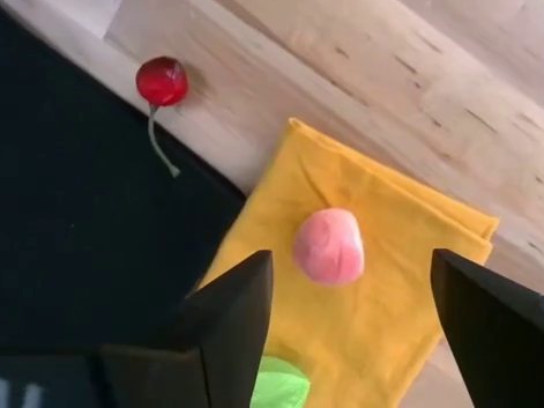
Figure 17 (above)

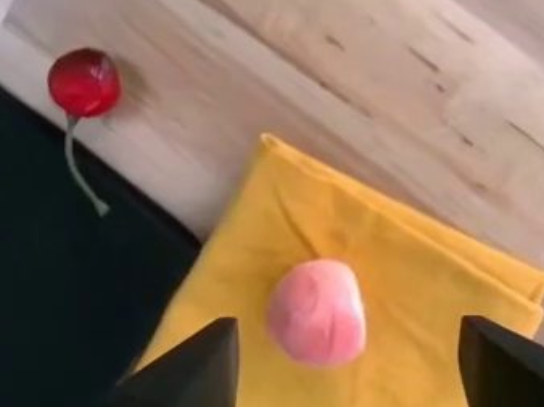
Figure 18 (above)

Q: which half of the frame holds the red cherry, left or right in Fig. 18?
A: Left
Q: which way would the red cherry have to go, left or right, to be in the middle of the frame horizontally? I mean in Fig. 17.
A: Right
